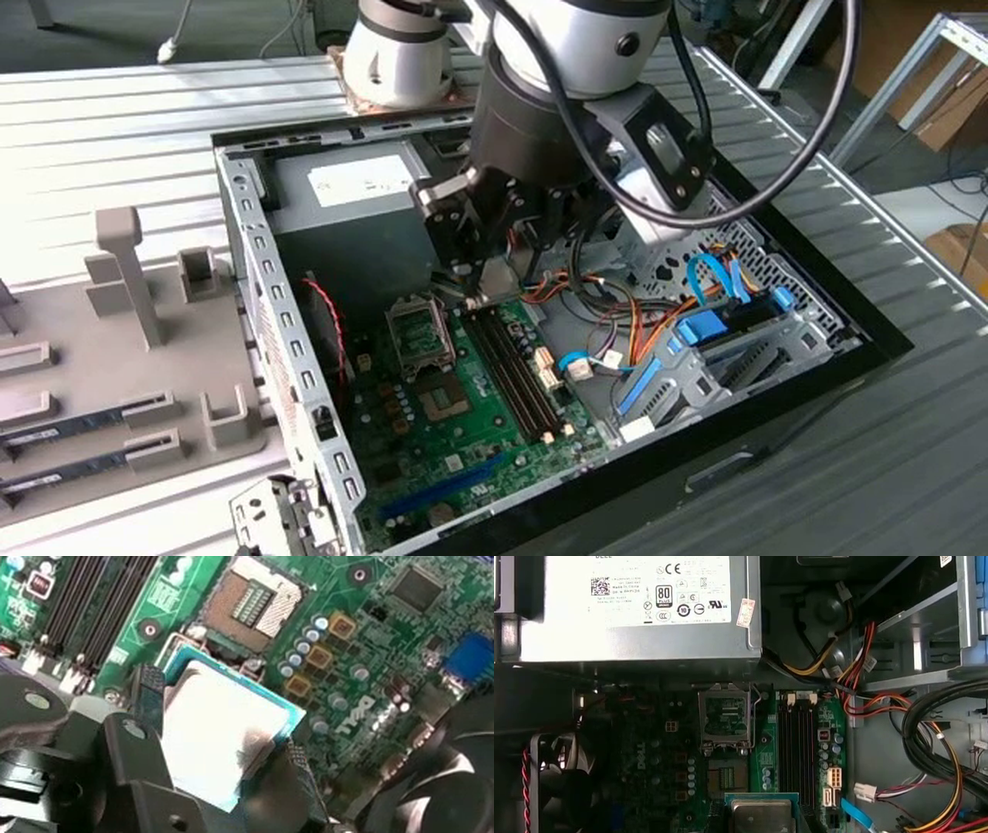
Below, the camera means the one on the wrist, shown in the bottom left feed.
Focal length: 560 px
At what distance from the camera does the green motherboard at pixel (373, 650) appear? 28.5 cm
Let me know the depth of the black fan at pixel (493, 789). 21.0 cm
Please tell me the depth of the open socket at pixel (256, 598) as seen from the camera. 27.2 cm
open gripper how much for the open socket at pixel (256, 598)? 3.9 cm
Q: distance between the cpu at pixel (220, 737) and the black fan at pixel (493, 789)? 12.6 cm
